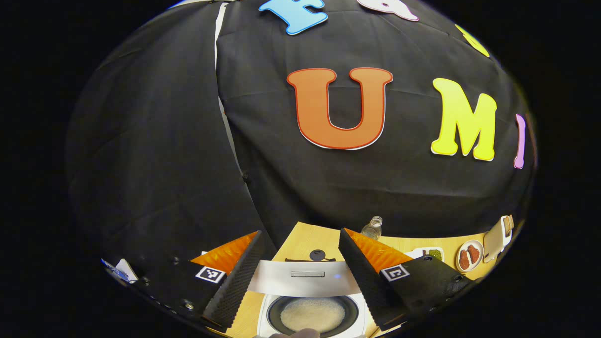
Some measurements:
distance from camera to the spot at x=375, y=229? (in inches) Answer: 13.8 inches
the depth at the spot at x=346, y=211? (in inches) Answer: 22.4 inches
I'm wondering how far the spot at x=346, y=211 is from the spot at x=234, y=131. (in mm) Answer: 546 millimetres
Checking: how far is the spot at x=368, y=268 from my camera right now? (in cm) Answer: 7.7 centimetres
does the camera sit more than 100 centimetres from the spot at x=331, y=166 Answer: No
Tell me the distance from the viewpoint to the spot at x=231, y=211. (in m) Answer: 0.611 metres
